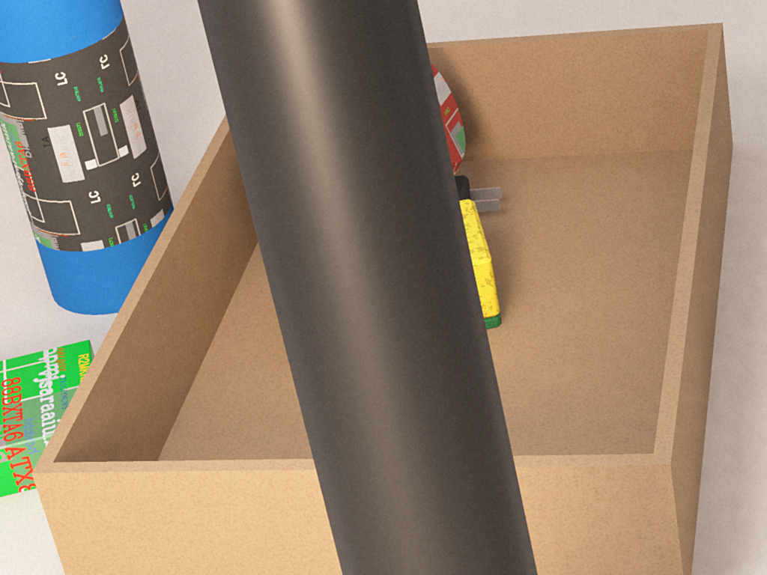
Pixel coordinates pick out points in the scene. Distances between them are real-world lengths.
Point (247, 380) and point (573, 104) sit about 0.255 meters from each other.
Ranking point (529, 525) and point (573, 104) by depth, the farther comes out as point (573, 104).
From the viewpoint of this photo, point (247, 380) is 0.970 meters away.
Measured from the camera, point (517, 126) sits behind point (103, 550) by 0.279 meters.
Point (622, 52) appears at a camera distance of 1.066 meters.
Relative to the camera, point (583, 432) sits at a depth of 0.889 meters.
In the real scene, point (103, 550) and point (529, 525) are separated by 0.182 meters, point to point.
